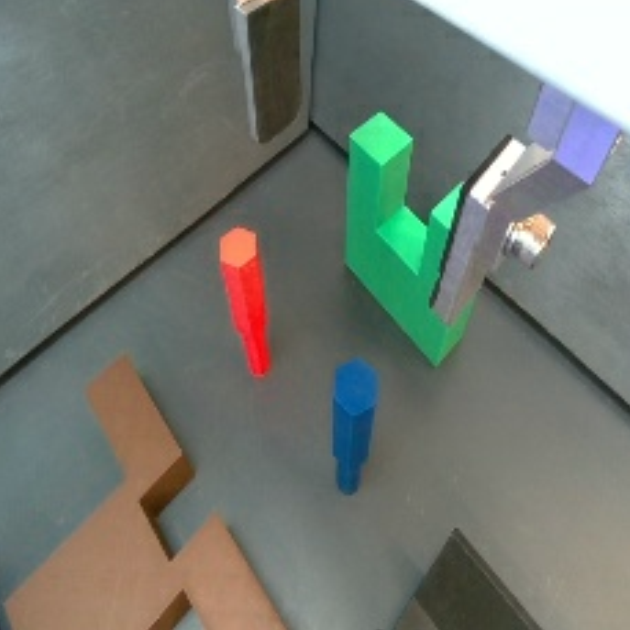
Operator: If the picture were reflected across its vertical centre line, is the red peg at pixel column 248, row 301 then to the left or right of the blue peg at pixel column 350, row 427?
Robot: Right
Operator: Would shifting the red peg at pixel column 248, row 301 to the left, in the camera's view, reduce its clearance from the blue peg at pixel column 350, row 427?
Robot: No
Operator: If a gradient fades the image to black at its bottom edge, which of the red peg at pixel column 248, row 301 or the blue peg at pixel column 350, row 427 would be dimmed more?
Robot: The blue peg
